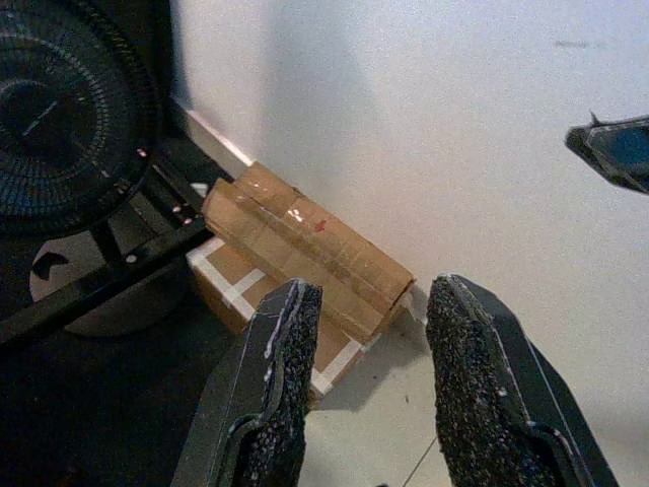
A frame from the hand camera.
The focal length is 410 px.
[request] How far into the scene is the cardboard box at pixel (303, 244), counting from the camera in centimetres?
[reply] 72.9 cm
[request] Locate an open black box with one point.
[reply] Not visible
[request] What's the depth of the point at (73, 65) in this frame in centimetres?
[reply] 52.2 cm
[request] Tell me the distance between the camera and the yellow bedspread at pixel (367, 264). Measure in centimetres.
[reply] Not in this picture
